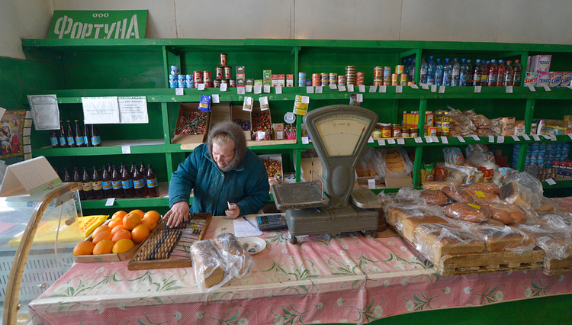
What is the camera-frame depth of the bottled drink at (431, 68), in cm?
290.4
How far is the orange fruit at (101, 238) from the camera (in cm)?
125.0
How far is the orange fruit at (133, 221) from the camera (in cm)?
134.5
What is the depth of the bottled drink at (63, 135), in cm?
267.0
